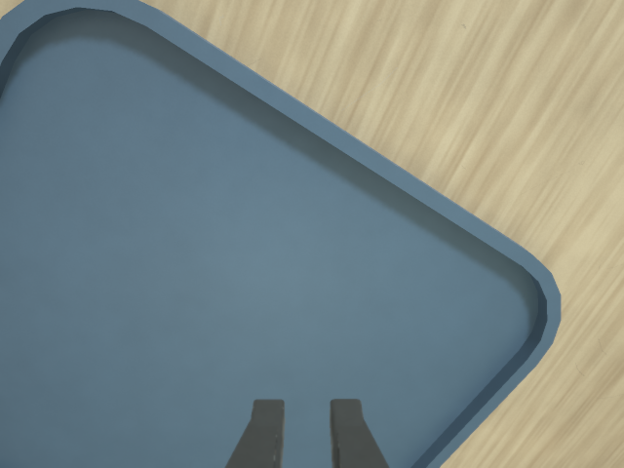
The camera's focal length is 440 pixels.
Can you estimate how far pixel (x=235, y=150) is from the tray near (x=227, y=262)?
2.3 inches

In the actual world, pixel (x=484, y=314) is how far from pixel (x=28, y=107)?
9.7 inches

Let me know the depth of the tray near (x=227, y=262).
8.8 inches

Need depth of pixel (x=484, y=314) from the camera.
9.6 inches

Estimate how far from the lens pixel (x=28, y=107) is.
7.5 inches

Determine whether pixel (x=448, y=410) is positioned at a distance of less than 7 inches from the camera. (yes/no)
No

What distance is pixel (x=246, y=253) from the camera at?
8.8 inches

